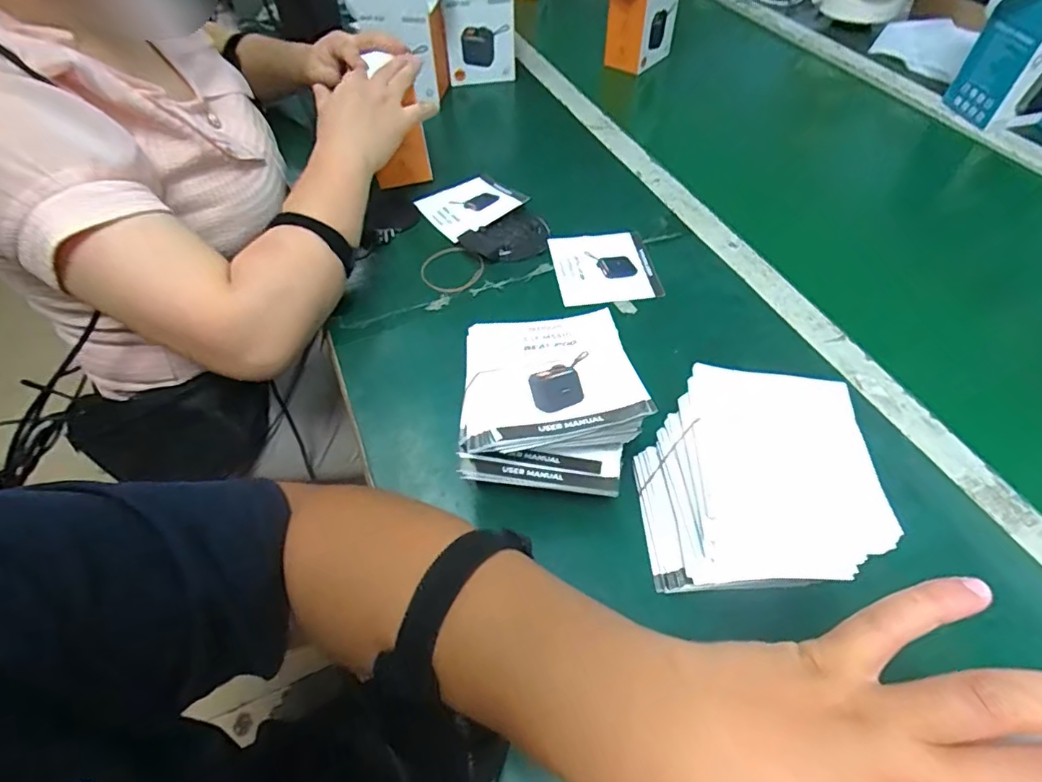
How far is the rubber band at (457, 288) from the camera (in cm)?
57.3
